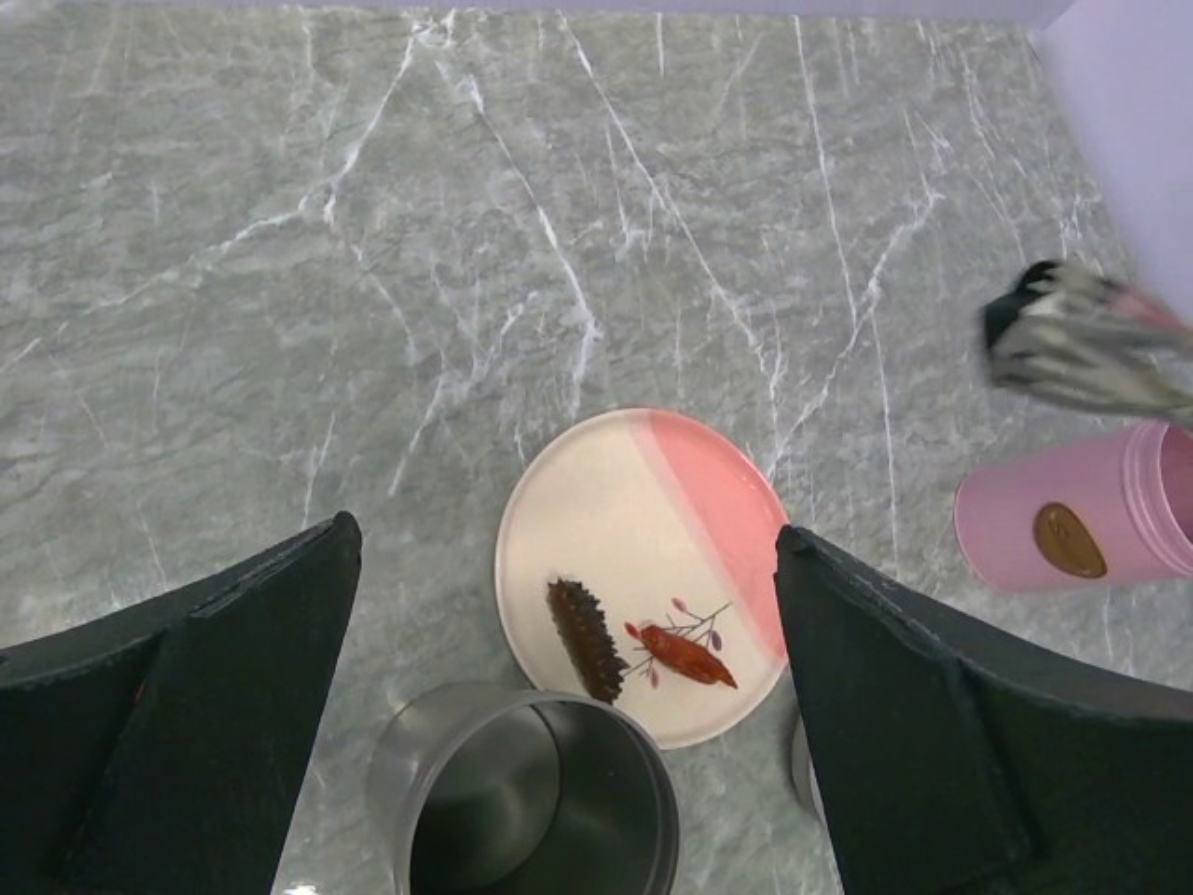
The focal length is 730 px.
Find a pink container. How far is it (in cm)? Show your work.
Position in the image: (1111, 493)
Opposite edges: (1070, 444), (1083, 583)
Size in the image = sqrt((1083 - 1070)**2 + (583 - 444)**2) = 140 px
Real size ~ 9.6 cm
Distance = focal length * real size / size in the image = 730 * 9.6 / 140 = 50.1 cm
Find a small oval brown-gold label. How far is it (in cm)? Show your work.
Position in the image: (1067, 545)
Opposite edges: (1042, 507), (1088, 577)
Size in the image = sqrt((1088 - 1042)**2 + (577 - 507)**2) = 84 px
Real size ~ 5.5 cm
Distance = focal length * real size / size in the image = 730 * 5.5 / 84 = 47.8 cm
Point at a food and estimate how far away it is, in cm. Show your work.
Position in the image: (578, 614)
Opposite edges: (560, 578), (615, 698)
Size in the image = sqrt((615 - 560)**2 + (698 - 578)**2) = 132 px
Real size ~ 7.4 cm
Distance = focal length * real size / size in the image = 730 * 7.4 / 132 = 40.9 cm
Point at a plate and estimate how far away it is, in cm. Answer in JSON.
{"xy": [644, 508], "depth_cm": 47.0}
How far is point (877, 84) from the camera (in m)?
0.679
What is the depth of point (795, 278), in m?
0.578
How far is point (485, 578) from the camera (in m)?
0.429
